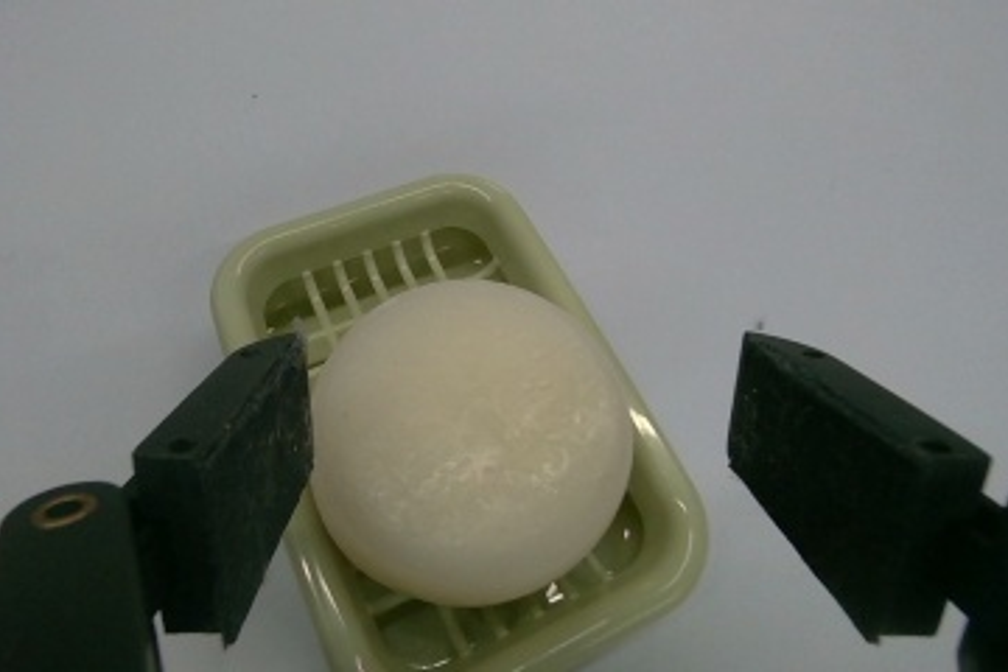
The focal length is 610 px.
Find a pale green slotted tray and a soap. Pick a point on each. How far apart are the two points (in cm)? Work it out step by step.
Pale green slotted tray: at (441, 231), depth ≈ 17.3 cm
Soap: at (474, 427), depth ≈ 11.5 cm
Gap in the image plane ≈ 4.8 cm
Depth gap = 17.3 − 11.5 = 5.8 cm
Distance = √(gap in the image plane² + depth gap²) = √(4.8² + 5.8²) = 7.5 cm
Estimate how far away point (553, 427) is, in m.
0.115
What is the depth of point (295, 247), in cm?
15.7
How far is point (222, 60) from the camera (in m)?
0.228
